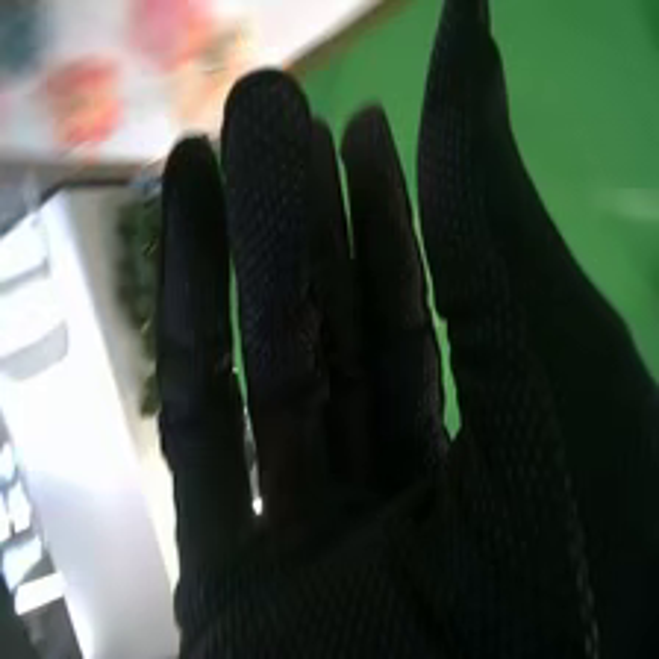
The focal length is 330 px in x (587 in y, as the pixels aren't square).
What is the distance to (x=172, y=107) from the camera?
10.84 inches

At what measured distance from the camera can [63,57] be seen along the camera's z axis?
0.592 feet

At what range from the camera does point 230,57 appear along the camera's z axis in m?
0.27

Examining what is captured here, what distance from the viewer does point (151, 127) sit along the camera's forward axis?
0.28 meters

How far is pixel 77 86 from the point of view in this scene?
0.20 metres

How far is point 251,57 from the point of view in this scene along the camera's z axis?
0.28 meters

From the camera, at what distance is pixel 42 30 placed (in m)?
0.16

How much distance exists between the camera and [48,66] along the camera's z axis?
7.07 inches
